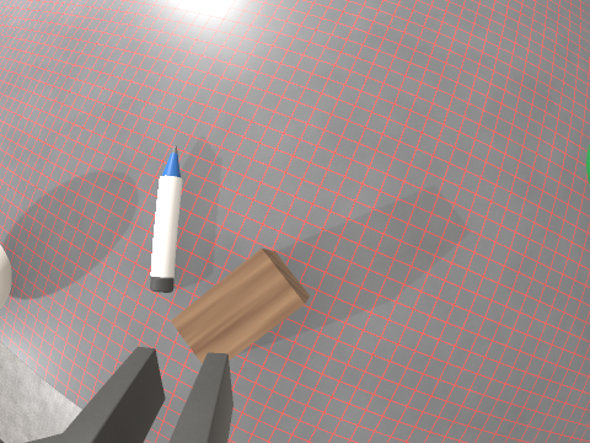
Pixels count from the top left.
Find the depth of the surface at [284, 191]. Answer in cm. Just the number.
21.9
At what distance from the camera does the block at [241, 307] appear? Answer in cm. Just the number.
17.2
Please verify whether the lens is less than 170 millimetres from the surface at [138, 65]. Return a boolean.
false
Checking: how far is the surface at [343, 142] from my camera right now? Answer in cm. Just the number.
21.9
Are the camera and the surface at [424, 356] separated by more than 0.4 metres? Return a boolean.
false
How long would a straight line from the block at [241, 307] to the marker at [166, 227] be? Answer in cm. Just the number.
7.3
